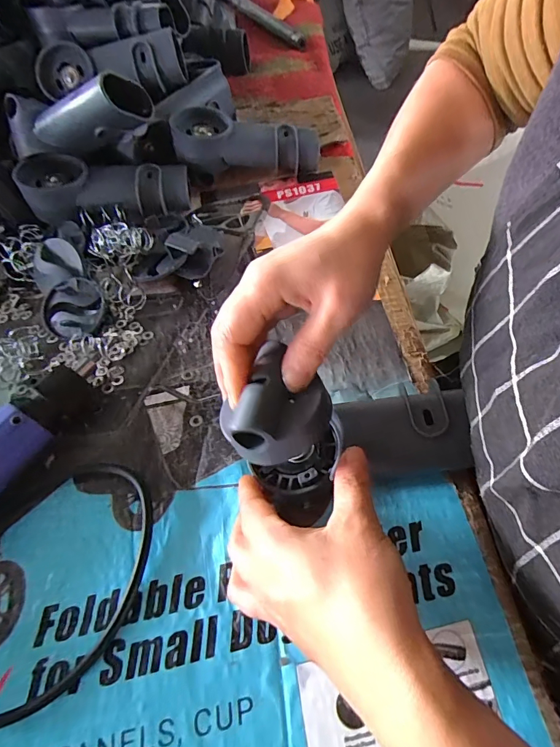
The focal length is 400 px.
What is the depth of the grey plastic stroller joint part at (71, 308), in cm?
36.3
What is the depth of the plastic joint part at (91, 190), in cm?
42.3
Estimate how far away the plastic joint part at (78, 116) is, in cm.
39.4
